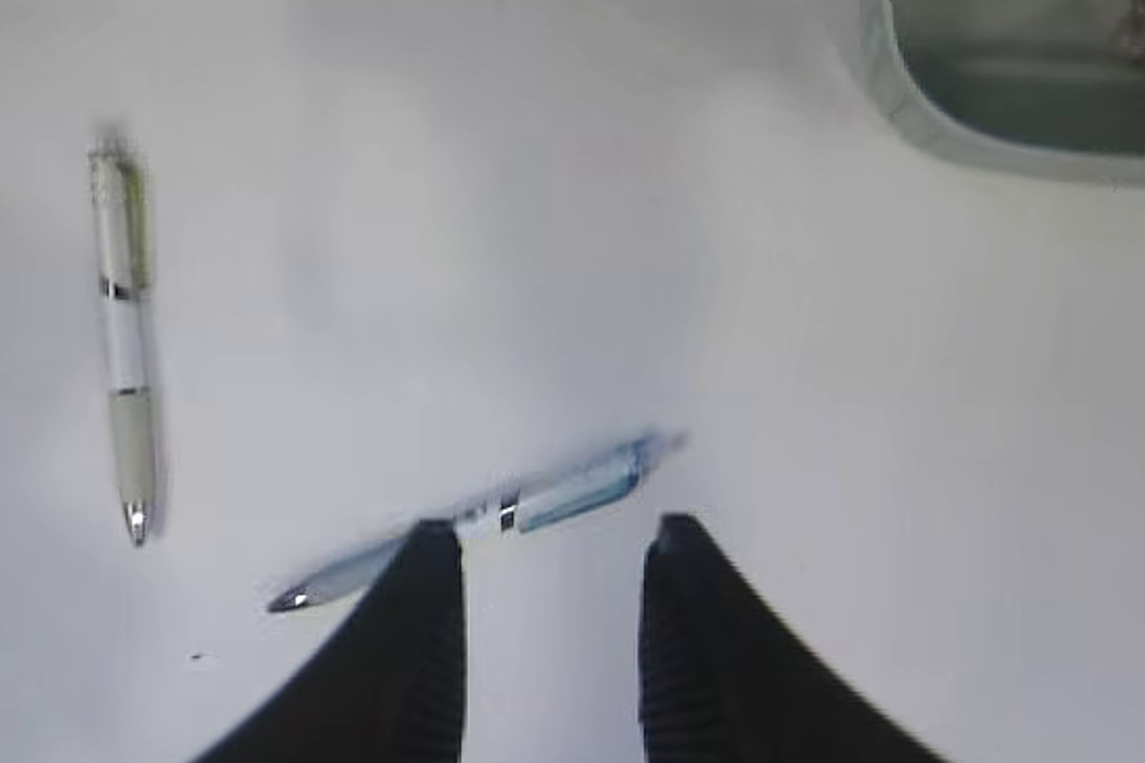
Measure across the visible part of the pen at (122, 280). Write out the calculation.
Actual size ≈ 14.4 cm
Edge pixels: (114, 134), (138, 544)
Size in the image = √((138 − 114)² + (544 − 134)²) = 411 px
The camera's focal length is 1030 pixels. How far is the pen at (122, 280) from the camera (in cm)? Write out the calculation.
Depth = focal length × actual size / size in the image = 1030 × 14.4 / 411 = 36.1 cm
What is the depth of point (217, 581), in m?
0.36
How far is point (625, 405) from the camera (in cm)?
34.0
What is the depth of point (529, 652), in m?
0.35
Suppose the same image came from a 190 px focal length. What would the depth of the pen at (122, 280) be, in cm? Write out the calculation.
Depth = focal length × actual size / size in the image = 190 × 14.4 / 411 = 6.7 cm
